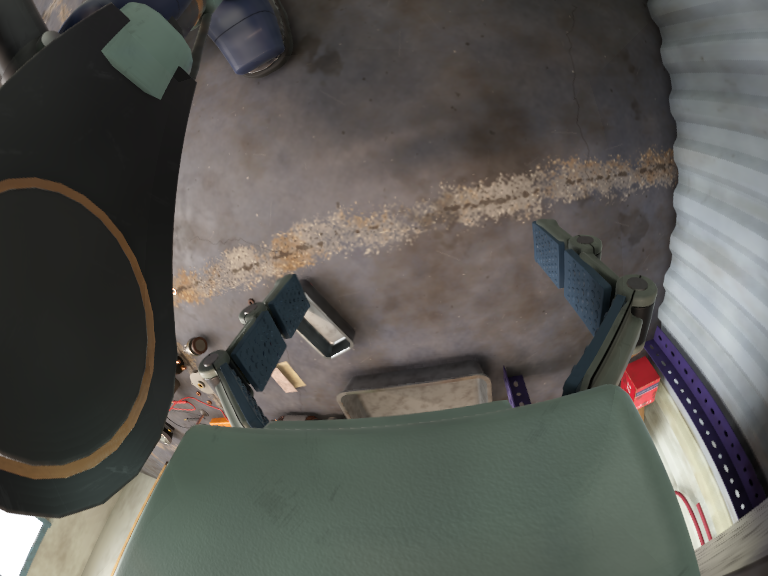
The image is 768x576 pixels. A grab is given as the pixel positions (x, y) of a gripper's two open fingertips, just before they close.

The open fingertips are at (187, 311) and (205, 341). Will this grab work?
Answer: No

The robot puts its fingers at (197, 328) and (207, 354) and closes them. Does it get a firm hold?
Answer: Yes

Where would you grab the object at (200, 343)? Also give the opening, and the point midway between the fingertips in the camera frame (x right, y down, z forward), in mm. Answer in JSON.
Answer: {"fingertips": [[192, 331], [209, 351]], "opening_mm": 56, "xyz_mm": [-383, 113, 550]}

